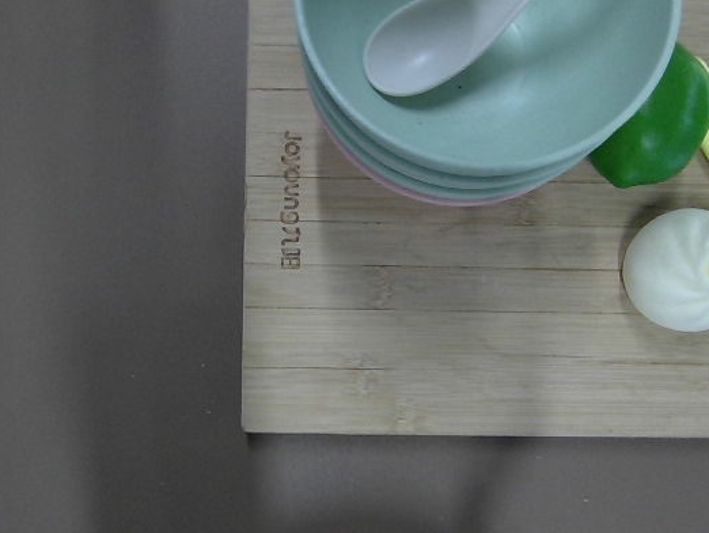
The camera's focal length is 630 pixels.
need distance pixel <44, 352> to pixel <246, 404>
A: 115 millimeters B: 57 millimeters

A

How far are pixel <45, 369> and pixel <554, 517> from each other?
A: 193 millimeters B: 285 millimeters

B

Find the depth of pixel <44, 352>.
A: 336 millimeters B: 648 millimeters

A

